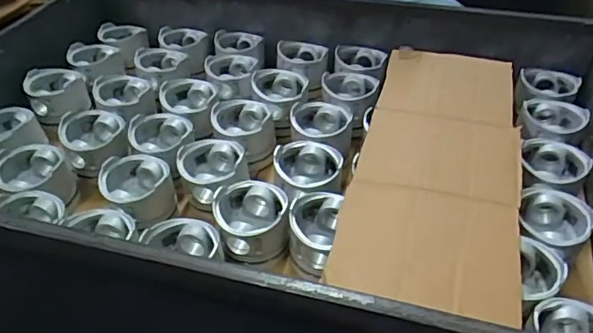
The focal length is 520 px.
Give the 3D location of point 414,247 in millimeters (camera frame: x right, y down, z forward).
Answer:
(176, 120, 773)

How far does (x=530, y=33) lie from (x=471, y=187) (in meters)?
0.409

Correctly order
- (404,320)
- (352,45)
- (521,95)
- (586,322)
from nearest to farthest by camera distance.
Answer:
(404,320)
(586,322)
(521,95)
(352,45)

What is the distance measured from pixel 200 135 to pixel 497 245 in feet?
1.739

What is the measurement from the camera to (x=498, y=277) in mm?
770

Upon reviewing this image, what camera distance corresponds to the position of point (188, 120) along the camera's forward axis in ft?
2.874

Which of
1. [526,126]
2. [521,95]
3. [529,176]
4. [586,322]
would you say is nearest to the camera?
[586,322]

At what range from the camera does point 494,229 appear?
0.739 metres

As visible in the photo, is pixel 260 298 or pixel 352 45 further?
pixel 352 45

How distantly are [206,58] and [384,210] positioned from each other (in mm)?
488

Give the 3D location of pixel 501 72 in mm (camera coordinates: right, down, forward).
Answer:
(387, -179, 979)

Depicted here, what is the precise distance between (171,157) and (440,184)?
411 mm

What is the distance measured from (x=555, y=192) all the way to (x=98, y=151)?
27.67 inches

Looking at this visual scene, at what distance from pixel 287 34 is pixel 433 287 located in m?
0.629

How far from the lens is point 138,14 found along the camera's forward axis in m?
1.212

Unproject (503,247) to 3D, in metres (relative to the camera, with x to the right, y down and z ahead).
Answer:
(0.300, 0.118, 0.750)

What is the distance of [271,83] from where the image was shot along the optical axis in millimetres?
994

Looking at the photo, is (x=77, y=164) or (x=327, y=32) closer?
(x=77, y=164)

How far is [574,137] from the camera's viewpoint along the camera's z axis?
84.5 centimetres

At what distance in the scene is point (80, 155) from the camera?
840 millimetres

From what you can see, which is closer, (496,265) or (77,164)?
(496,265)

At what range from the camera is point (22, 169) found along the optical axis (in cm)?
84.1

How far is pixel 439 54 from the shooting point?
0.983m
